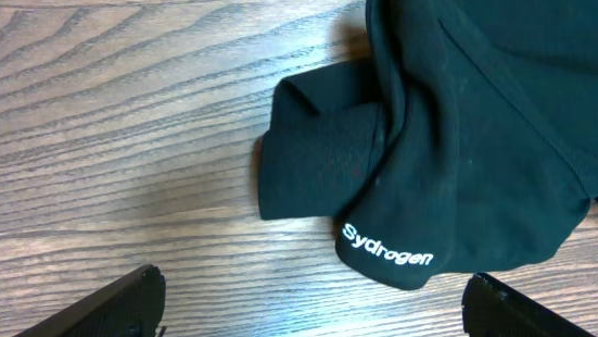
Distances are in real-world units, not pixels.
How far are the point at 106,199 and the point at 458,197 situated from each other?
196 mm

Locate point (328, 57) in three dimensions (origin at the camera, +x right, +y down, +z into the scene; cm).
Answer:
(1.8, -6.9, 21.5)

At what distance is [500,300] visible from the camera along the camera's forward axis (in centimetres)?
7.6

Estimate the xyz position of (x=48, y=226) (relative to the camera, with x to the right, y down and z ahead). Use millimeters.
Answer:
(-139, 32, 202)

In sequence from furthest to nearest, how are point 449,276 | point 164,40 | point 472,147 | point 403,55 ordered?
1. point 449,276
2. point 164,40
3. point 472,147
4. point 403,55

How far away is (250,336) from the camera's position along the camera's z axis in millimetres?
218

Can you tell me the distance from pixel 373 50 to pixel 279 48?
2.67 inches

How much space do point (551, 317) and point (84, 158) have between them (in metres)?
0.22

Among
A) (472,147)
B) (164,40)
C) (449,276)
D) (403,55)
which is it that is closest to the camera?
(403,55)

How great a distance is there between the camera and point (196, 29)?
0.21 metres

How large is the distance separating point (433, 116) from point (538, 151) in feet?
0.25

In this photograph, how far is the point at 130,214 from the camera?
0.21 meters

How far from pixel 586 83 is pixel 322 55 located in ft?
0.55

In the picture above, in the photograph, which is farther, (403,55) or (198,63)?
(198,63)

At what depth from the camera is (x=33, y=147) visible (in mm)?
200

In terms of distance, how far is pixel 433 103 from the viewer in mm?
153

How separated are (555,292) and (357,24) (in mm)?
231

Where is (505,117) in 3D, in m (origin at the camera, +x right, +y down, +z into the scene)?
(0.111, -0.027, 0.183)

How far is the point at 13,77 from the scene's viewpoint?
0.647ft

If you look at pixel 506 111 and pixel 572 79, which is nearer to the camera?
pixel 506 111

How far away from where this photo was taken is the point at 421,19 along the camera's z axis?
15.1cm

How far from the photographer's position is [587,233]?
0.24 m
